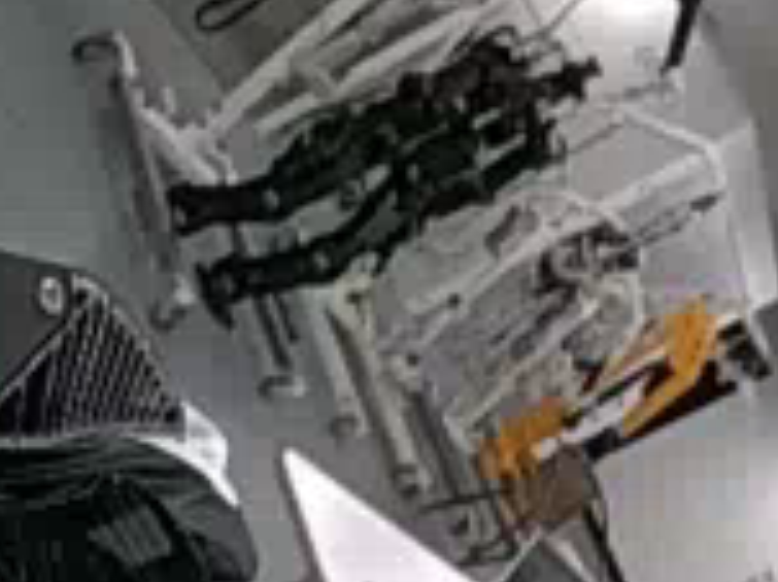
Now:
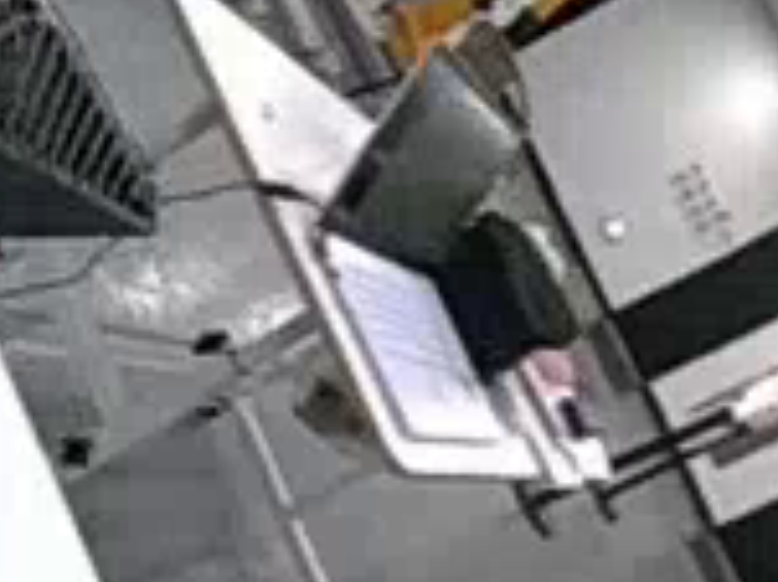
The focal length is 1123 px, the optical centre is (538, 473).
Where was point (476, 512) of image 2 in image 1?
out of view
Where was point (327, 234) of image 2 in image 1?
out of view
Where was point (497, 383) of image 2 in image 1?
out of view
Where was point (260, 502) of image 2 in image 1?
out of view
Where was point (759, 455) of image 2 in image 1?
out of view
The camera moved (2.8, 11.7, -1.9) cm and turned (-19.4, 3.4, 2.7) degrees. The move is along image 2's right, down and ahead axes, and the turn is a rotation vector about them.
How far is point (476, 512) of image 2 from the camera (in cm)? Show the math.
In image 1: out of view, so can't triangulate
Depth by eye ≈ 404.0 cm
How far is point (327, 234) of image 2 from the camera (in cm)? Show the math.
In image 1: out of view, so can't triangulate
Depth by eye ≈ 114.0 cm
